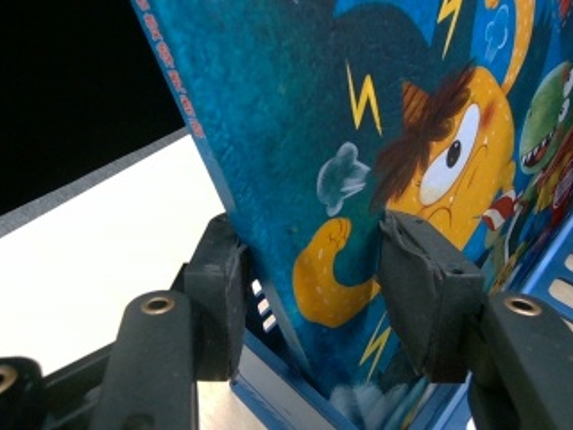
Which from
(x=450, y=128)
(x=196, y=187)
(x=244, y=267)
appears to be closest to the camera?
(x=244, y=267)

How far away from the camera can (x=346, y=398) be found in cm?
12.2

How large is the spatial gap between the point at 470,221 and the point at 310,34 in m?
0.123

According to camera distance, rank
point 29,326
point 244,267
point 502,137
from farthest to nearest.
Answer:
point 29,326
point 502,137
point 244,267

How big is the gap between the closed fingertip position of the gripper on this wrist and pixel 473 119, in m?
0.068

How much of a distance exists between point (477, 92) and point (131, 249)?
0.766ft

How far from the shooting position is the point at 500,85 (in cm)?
13.7

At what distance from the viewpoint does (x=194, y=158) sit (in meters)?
0.333

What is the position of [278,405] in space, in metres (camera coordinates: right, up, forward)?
(-0.003, -0.074, 0.151)

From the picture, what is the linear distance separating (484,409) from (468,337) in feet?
0.038

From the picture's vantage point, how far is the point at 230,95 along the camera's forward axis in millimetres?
65

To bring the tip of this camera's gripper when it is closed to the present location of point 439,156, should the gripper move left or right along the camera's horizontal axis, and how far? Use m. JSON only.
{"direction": "right", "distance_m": 0.039}

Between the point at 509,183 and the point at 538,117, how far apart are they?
0.108 feet

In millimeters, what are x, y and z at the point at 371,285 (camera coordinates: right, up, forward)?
(23, -19, 107)

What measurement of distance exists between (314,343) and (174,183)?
245 mm

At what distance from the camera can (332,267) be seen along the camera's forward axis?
9.3 cm

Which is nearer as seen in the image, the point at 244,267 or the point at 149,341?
the point at 149,341

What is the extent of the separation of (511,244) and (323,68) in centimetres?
17.8

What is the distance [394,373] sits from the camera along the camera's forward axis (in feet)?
0.484

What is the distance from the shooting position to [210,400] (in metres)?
0.199

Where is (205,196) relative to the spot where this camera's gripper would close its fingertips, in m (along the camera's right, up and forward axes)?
(-0.070, 0.021, 0.189)

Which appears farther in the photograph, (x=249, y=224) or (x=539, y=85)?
(x=539, y=85)

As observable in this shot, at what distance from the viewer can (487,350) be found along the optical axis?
0.065m

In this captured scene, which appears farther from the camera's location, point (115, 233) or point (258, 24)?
point (115, 233)

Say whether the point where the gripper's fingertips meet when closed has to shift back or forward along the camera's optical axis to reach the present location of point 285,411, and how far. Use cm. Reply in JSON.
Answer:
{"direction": "forward", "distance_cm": 3.5}

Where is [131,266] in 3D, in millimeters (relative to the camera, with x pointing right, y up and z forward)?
(-105, -35, 262)

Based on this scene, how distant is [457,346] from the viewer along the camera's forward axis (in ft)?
0.242
